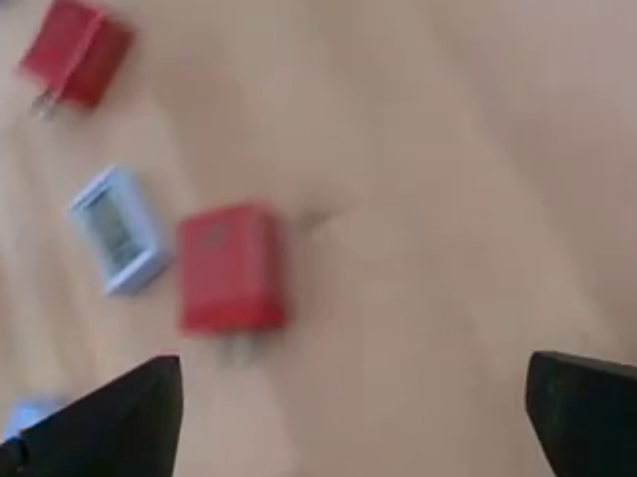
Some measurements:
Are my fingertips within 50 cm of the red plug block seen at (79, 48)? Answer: yes
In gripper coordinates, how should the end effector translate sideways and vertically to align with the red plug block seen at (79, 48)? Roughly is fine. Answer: left 13 cm, then up 5 cm
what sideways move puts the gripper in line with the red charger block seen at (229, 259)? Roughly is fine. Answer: left 4 cm
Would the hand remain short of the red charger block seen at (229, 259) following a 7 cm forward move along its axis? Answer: yes
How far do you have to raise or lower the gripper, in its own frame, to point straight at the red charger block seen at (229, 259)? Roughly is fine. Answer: down 4 cm
